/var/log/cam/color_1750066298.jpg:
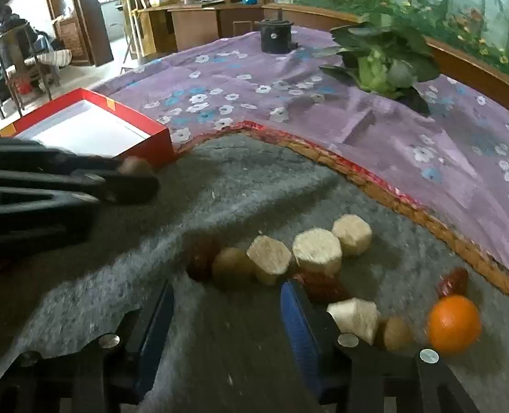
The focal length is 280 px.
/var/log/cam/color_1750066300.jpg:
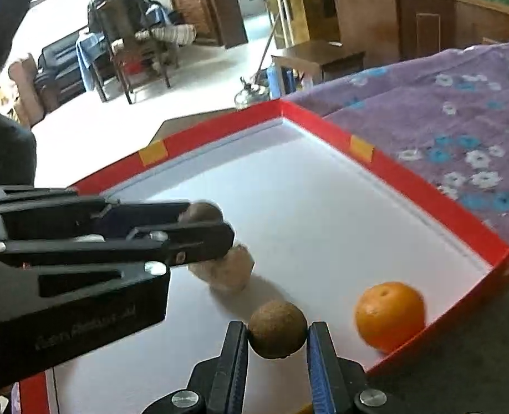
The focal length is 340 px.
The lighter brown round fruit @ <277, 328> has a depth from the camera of 0.110 m.
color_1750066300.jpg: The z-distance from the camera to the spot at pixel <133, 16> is 2.510 m.
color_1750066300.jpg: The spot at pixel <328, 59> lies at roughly 1.294 m from the camera.
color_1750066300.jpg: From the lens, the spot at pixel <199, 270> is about 0.179 m away.
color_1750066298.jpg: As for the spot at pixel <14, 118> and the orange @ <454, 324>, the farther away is the spot at pixel <14, 118>.
